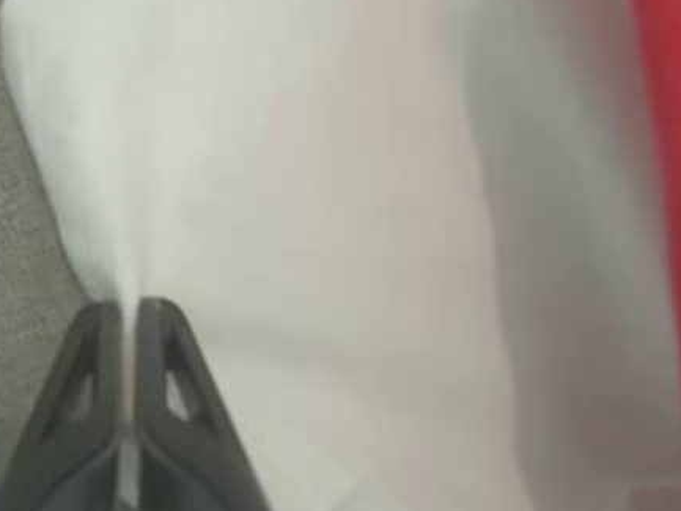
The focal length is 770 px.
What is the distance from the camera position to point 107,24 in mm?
111

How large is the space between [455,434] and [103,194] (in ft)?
0.195

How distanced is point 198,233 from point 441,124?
0.042 m

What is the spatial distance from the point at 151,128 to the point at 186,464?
0.179 ft

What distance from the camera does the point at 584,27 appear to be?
0.436 ft

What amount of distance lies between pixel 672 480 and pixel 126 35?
9.9 centimetres

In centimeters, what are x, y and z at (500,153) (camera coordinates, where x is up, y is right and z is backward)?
(1.5, 2.3, -12.9)

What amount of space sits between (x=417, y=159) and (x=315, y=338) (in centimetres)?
3.3

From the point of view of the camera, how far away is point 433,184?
0.412ft

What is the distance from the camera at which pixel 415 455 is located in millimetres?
112

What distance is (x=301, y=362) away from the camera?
0.359ft

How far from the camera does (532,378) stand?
121mm

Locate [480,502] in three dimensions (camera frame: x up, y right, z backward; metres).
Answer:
(-0.034, 0.018, -0.114)

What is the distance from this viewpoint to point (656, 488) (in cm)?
11.9

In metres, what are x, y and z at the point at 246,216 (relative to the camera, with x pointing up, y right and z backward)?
(0.006, -0.013, -0.113)

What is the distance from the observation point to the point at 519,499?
0.115 m

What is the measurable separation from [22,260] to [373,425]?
5.5 centimetres

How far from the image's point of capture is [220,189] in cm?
11.3
